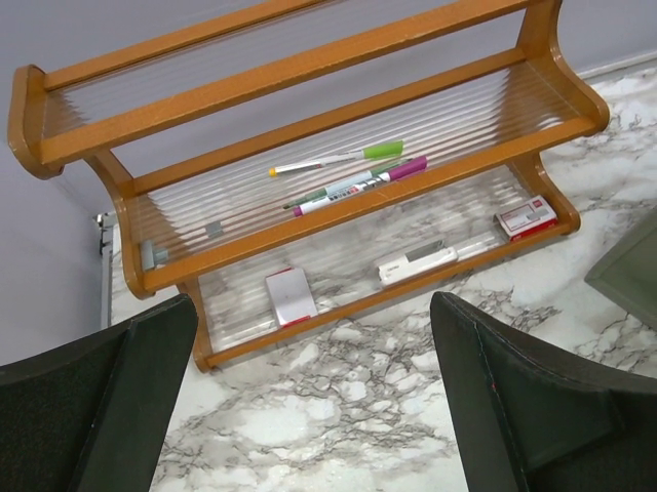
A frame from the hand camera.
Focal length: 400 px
Is pixel (446, 264) out past 20 centimeters from the camera? (Y/N) Y.
Is pixel (167, 455) more in the foreground than pixel (387, 246)? (Y/N) Y.
how much further back is pixel (258, 210) compared to pixel (154, 313)
Answer in cm. Digits only. 28.5
does the camera sit more than 100 centimeters from pixel (377, 240)
(Y/N) N.
What's the depth of pixel (523, 233) in this frame? Answer in cm. Digits only. 50.4
